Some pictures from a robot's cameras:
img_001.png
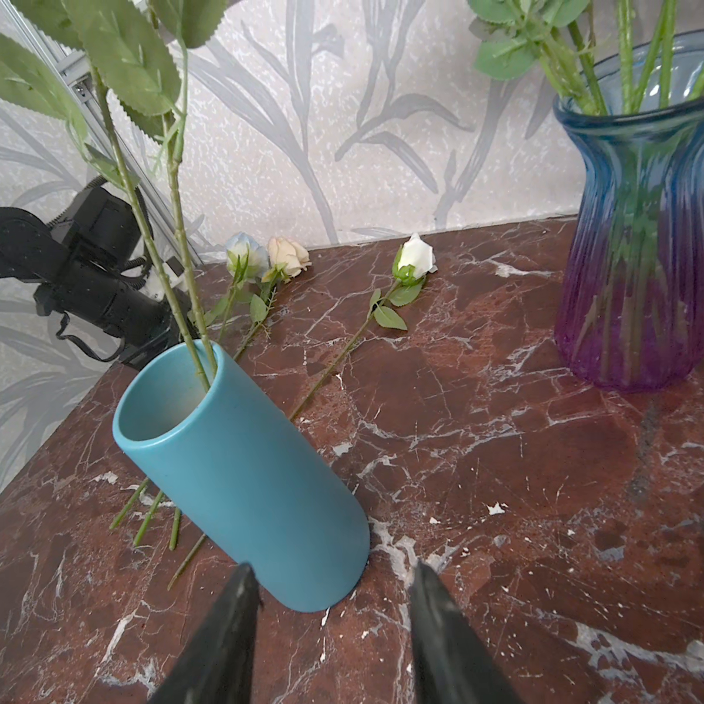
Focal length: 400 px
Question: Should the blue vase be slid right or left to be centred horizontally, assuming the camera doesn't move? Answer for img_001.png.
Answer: right

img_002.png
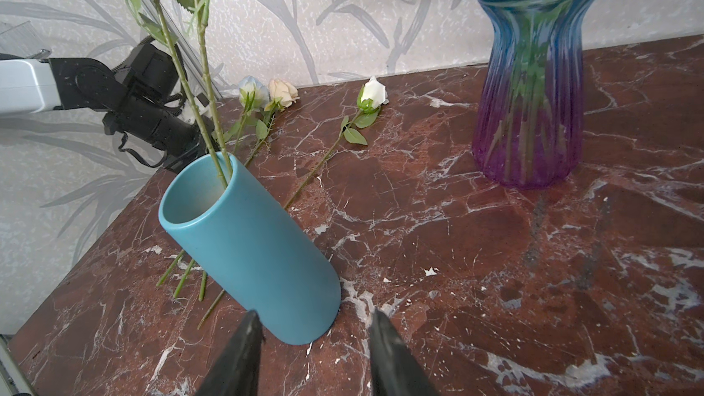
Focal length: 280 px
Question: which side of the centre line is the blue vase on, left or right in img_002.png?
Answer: left

